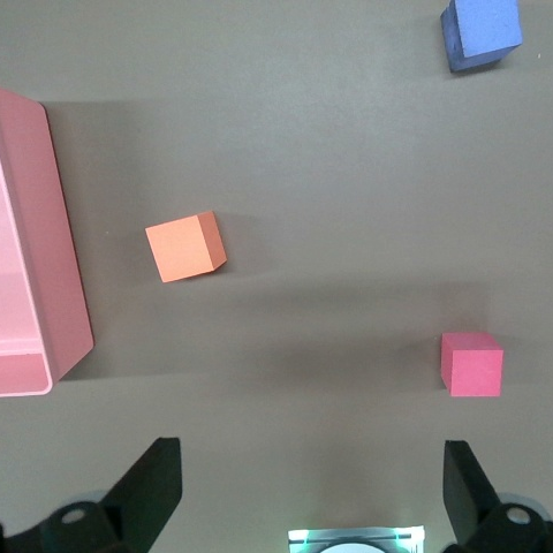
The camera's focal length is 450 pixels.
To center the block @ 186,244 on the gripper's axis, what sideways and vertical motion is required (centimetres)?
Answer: In gripper coordinates, pointing the fingers straight at the block @ 186,244 calls for a shift of 16 centimetres left and 7 centimetres up.
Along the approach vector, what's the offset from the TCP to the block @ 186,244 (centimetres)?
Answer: Projected onto the approach axis, the distance from the fingertips to the block @ 186,244 comes to 32 centimetres.
